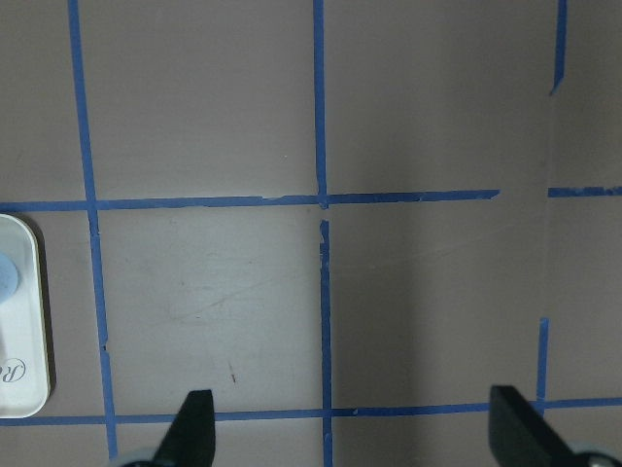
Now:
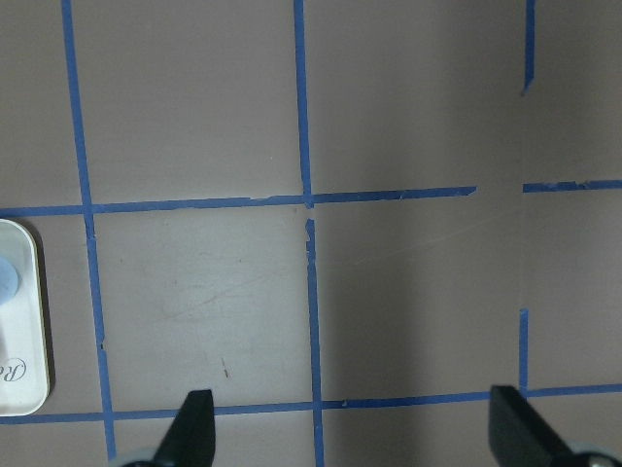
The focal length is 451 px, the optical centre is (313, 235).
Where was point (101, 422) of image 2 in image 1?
[103, 426]
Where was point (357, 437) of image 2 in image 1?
[367, 446]
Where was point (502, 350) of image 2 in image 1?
[520, 360]
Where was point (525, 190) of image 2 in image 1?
[550, 194]
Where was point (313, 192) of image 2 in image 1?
[328, 192]
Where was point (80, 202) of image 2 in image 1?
[83, 198]
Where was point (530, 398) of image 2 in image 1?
[547, 408]
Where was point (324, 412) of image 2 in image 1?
[333, 419]
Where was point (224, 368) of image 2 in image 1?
[232, 372]
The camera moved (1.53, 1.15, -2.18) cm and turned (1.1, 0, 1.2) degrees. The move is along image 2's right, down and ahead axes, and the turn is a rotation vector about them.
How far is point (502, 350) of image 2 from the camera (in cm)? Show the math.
In image 1: (520, 360)
Lens distortion: small
With the camera's turn undone = (520, 360) rotated by (-1.1, 0, -1.2) degrees = (524, 365)
Shift in x = 524 - 502 = 22 px
Pixels from centre = 524 - 313 = 211 px
Depth = (focal length * move right - pixels from centre * move ahead) / shift = (451 * 1.53 - 211 * (-2.18)) / 22 = (690.03 - (-459.98)) / 22 = 1150.01 / 22 = 52.3 cm
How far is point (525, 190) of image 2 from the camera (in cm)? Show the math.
In image 1: (550, 194)
Lens distortion: small
With the camera's turn undone = (550, 194) rotated by (-1.1, 0, -1.2) degrees = (549, 198)
Shift in x = 549 - 525 = 24 px
Pixels from centre = 549 - 313 = 236 px
Depth = (focal length * move right - pixels from centre * move ahead) / shift = (451 * 1.53 - 236 * (-2.18)) / 24 = (690.03 - (-514.48)) / 24 = 1204.51 / 24 = 50.2 cm
